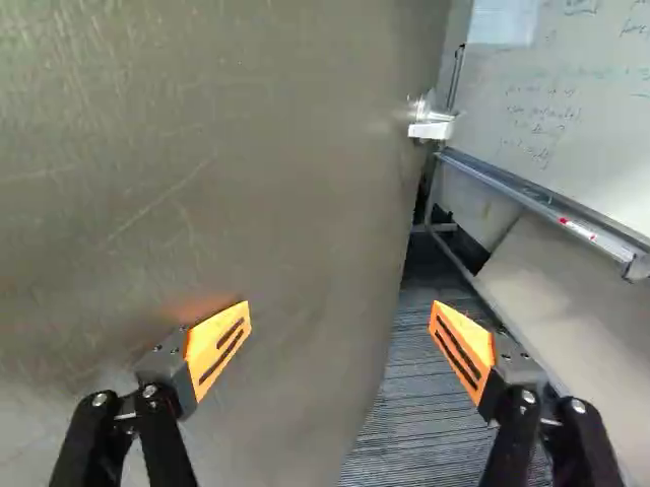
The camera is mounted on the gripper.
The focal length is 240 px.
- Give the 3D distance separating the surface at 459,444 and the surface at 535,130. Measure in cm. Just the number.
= 120.9
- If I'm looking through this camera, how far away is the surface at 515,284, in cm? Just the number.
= 123.5
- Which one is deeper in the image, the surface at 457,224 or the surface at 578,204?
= surface at 457,224
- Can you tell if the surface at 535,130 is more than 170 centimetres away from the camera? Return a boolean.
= false
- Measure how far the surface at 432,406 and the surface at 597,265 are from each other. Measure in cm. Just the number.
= 80.8
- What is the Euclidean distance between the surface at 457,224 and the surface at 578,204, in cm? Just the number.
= 124.5
